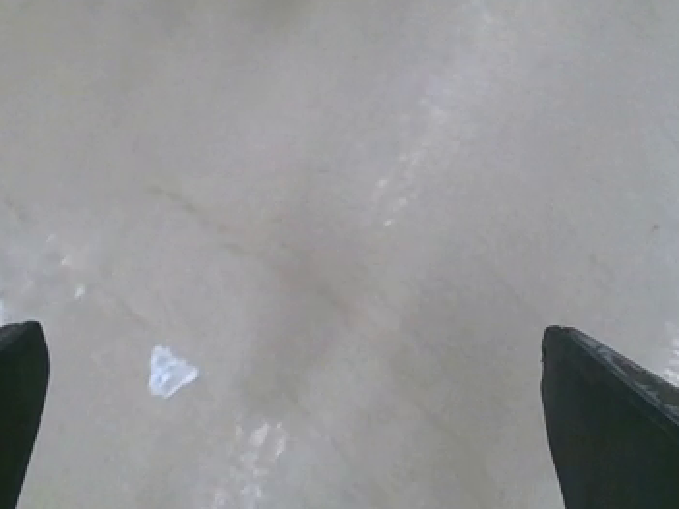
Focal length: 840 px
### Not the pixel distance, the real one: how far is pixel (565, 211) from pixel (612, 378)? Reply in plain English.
The 3D distance between pixel (565, 211) and pixel (612, 378) comes to 167 mm.

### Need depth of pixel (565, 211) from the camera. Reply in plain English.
The camera sees pixel (565, 211) at a depth of 275 mm.

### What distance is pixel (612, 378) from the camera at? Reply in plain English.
The distance from the camera to pixel (612, 378) is 115 mm.

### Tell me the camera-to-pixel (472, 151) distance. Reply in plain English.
The distance between the lens and pixel (472, 151) is 278 mm.

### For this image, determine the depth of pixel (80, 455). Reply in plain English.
In camera coordinates, pixel (80, 455) has a depth of 286 mm.

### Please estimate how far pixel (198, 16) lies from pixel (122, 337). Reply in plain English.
From pixel (198, 16) to pixel (122, 337) it is 114 mm.

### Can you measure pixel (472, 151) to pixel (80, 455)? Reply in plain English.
A string stretched from pixel (472, 151) to pixel (80, 455) would measure 168 mm.

